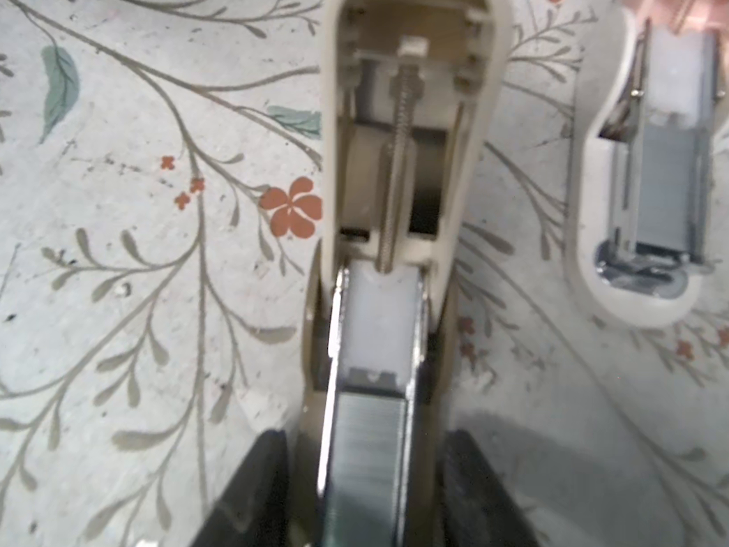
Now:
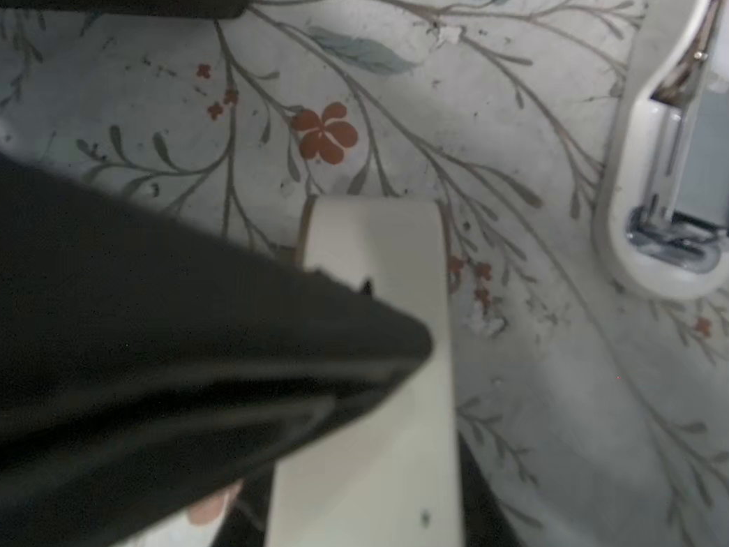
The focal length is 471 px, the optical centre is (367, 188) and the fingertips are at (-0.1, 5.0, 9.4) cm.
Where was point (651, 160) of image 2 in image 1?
[609, 194]
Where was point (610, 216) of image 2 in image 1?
[578, 254]
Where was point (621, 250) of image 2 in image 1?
[594, 286]
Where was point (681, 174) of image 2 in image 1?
[637, 206]
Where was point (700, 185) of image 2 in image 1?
[657, 214]
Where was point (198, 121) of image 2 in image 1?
[166, 213]
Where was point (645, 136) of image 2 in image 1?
[599, 172]
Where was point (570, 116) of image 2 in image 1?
[528, 161]
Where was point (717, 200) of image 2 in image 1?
[675, 226]
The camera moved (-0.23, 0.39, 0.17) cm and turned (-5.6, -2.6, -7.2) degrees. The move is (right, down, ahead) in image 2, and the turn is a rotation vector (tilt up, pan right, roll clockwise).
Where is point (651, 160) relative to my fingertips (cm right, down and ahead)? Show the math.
Same point in image 1: (609, 194)
Lens distortion: small
Corrected for the turn = (609, 194) rotated by (5.6, 2.6, 7.2) degrees = (637, 180)
Parallax in y = 180 - 160 = 20 px
Pixels from centre = 180 - 188 = -8 px
Depth = (focal length * move down - pixels from centre * move ahead) / parallax = (471 * 0.39 - (-8) * 0.17) / 20 = (183.69 - (-1.36)) / 20 = 185.05 / 20 = 9.3 cm
Right of the camera = (x - centre x) * depth / focal length = (651 - 367) * 9.3 / 471 = 5.6 cm
Down from the camera = (y - centre y) * depth / focal length = (160 - 188) * 9.3 / 471 = -0.6 cm
From the fingertips = (right, down, depth) - fingertips = (5.6, -0.6, 9.3) - (-0.1, 5.0, 9.4) = (5.7, -5.6, -0.1) cm
Is that point where the fingertips would close? no
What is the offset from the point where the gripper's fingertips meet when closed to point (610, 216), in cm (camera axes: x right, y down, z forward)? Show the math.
Same point in image 1: (578, 254)
Lens distortion: small, but non-square pixels can throw off triangulation
Estimated depth ≈ 10.0 cm
Right of the camera = (x - centre x) * depth / focal length = (610 - 367) * 10.0 / 471 = 5.2 cm
Down from the camera = (y - centre y) * depth / focal length = (216 - 188) * 10.0 / 471 = 0.6 cm
From the fingertips = (right, down, depth) - fingertips = (5.2, 0.6, 10.0) - (-0.1, 5.0, 9.4) = (5.3, -4.4, 0.6) cm
Is that point where the fingertips would close? no
